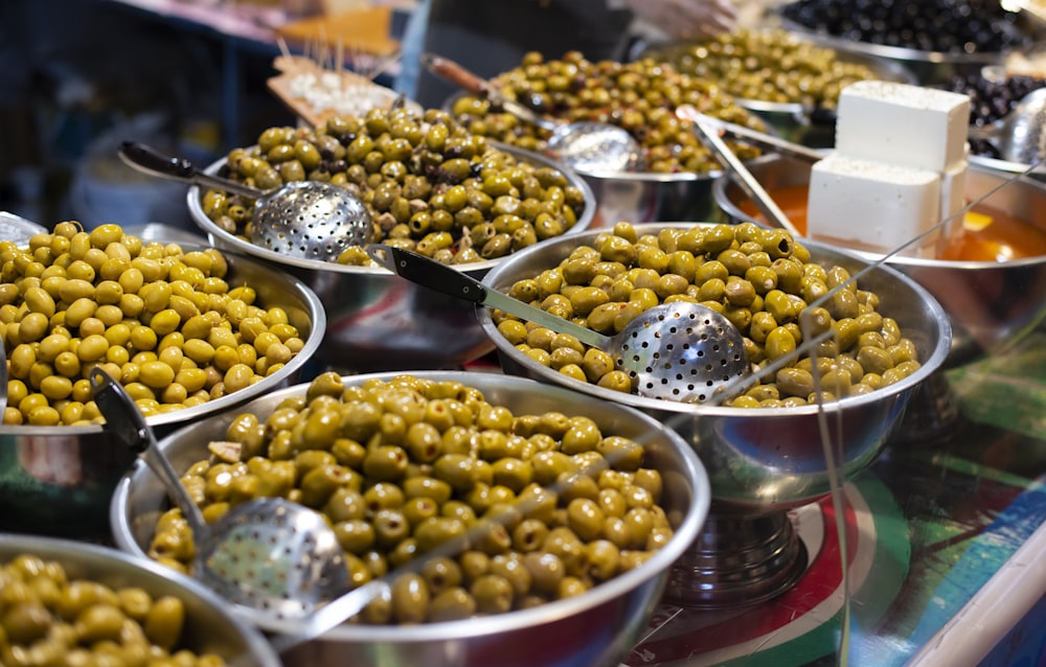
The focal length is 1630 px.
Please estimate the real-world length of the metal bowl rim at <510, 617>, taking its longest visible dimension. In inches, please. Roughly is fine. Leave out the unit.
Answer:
14
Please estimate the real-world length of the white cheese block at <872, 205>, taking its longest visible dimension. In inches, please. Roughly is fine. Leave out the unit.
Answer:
5
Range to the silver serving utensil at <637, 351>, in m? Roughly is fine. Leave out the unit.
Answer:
1.23
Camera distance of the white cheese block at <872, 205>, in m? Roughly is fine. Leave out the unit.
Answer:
1.55
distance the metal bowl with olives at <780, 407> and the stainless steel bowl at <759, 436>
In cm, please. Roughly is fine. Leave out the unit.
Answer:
4
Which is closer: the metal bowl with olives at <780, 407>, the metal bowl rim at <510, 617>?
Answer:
metal bowl rim
